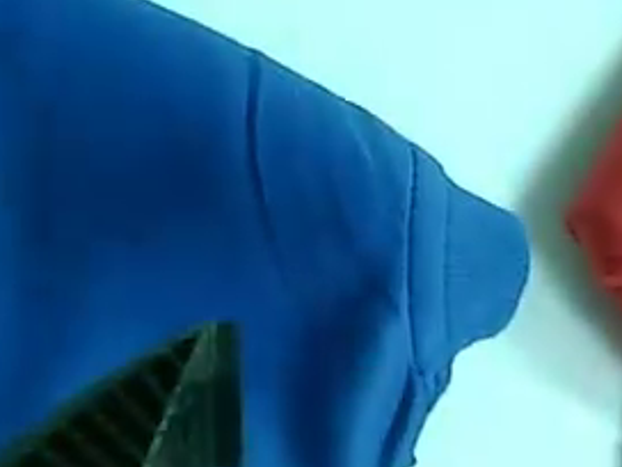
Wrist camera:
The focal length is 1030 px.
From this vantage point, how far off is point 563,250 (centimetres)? Estimated at 24 centimetres.
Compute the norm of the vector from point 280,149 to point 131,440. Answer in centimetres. That's roughly 11 centimetres.
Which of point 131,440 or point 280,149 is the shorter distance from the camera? I'd say point 131,440.
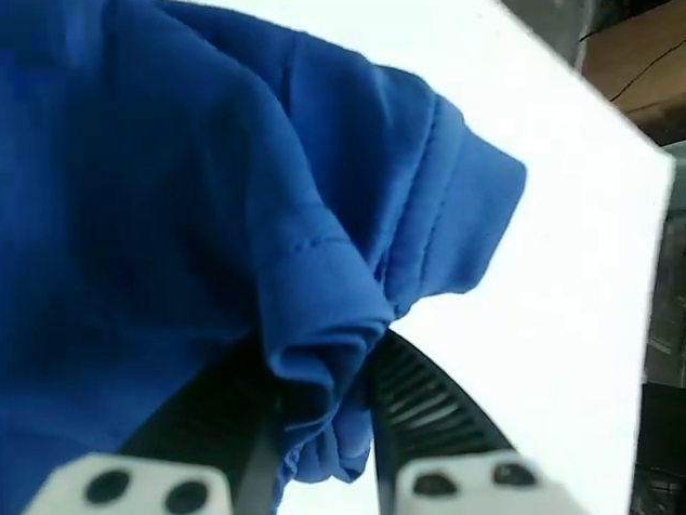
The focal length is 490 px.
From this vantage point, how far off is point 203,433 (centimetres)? Estimated at 9 centimetres.
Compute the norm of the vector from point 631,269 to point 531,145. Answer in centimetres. That's roughly 12 centimetres.
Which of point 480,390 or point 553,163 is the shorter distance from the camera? I'd say point 480,390.
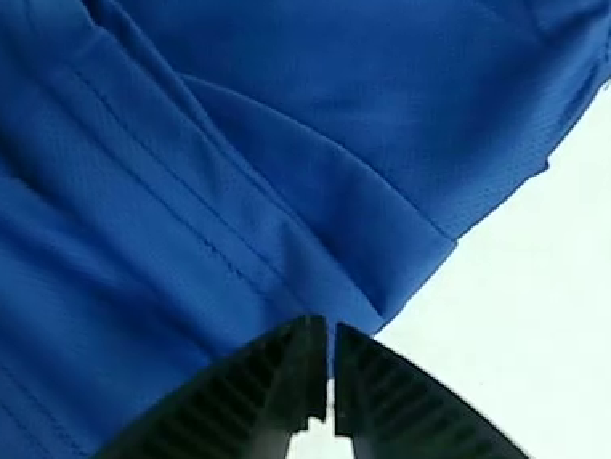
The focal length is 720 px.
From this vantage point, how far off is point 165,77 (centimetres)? Estimated at 17 centimetres.
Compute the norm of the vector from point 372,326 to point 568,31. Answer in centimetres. That's roughly 8 centimetres.
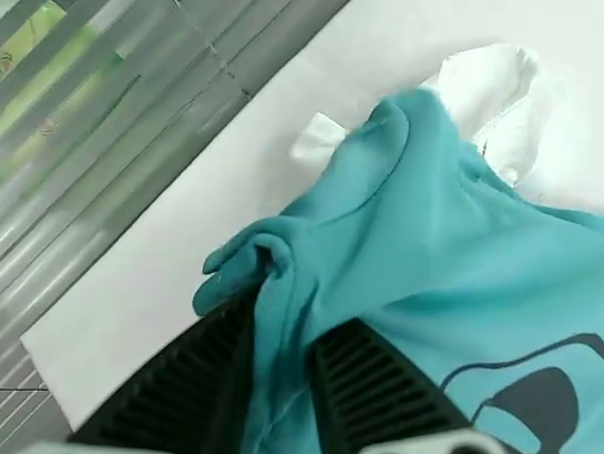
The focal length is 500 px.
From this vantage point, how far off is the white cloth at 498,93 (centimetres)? Estimated at 29 centimetres.
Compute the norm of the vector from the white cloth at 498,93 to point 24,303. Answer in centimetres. That's roughly 38 centimetres.
